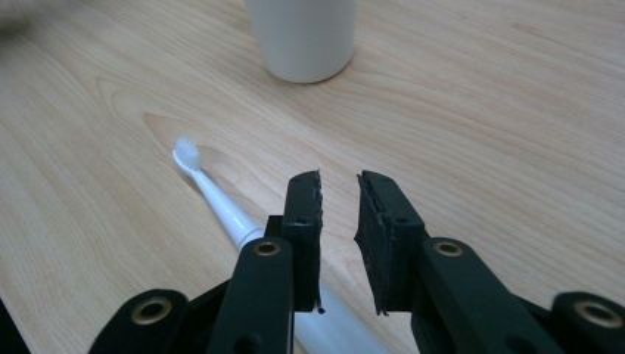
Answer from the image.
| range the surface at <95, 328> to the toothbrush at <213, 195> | 9 cm |
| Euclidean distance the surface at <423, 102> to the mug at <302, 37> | 9 cm |
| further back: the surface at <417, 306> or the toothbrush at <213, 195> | the toothbrush at <213, 195> |
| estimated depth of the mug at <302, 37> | 20 cm |
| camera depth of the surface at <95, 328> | 16 cm |
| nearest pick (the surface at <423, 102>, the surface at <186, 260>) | the surface at <186, 260> |
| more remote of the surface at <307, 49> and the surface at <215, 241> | the surface at <307, 49> |
